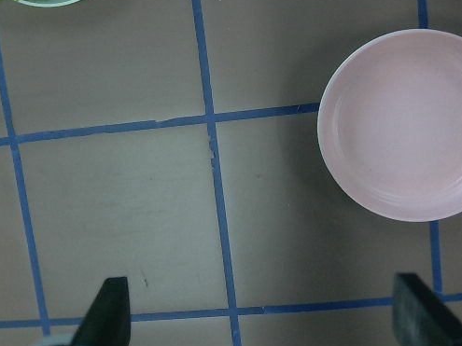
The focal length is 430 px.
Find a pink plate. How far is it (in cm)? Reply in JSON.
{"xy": [418, 117], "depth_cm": 47.6}
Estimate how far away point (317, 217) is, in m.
0.51
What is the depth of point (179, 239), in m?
0.53
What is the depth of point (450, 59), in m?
0.45
